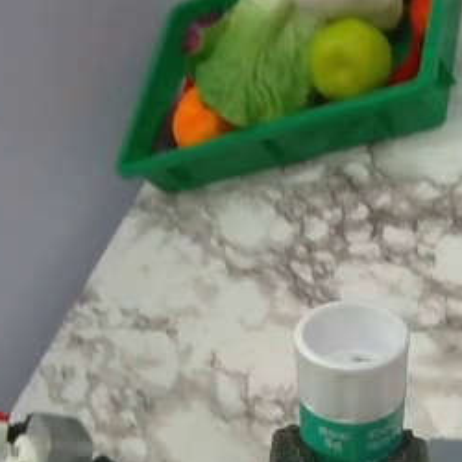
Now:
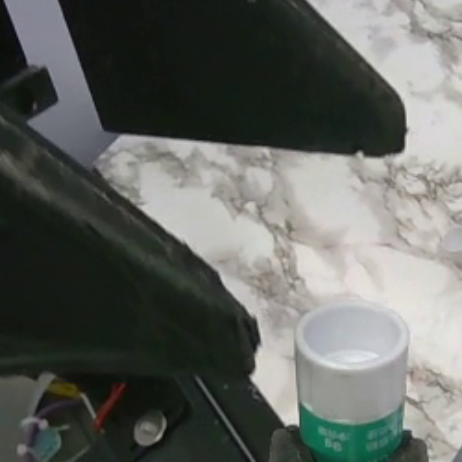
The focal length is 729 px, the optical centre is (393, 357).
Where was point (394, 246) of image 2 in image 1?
out of view
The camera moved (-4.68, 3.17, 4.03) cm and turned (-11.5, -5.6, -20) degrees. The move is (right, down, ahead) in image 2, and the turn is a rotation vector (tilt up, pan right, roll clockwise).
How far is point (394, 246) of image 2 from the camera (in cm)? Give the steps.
Match in image 1: out of view, so can't triangulate
Estimated depth ≈ 54.4 cm
